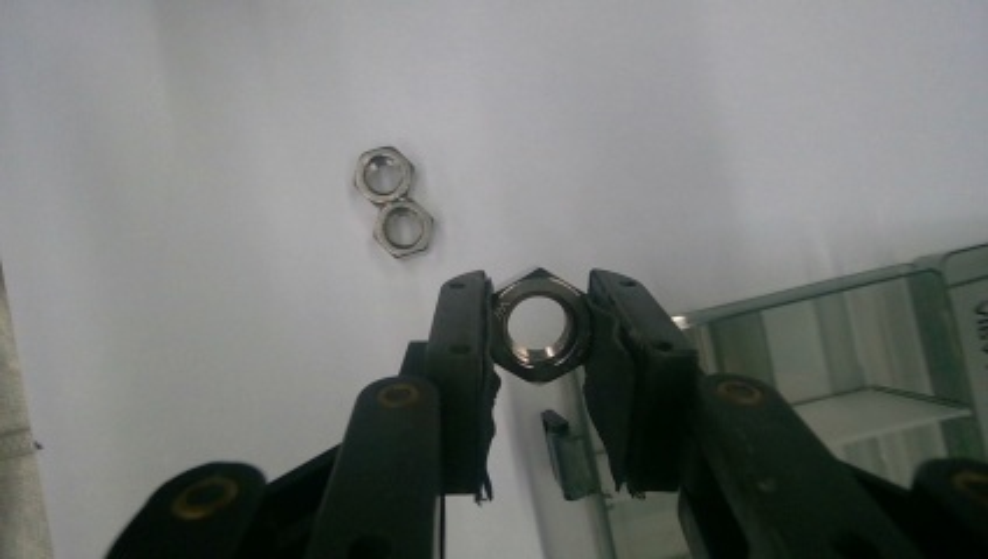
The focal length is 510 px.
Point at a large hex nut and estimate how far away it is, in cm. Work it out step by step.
Pixel: (401, 208)
Edge pixels: (383, 207), (425, 249)
Span in the image = sqrt((425 - 383)^2 + (249 - 207)^2) = 59 px
True span ≈ 2.1 cm
Distance from the camera = focal length * true span / span in the image = 510 * 2.1 / 59 = 18.2 cm
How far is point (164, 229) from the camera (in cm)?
19.0
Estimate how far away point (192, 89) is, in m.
0.191
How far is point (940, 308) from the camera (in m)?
0.169
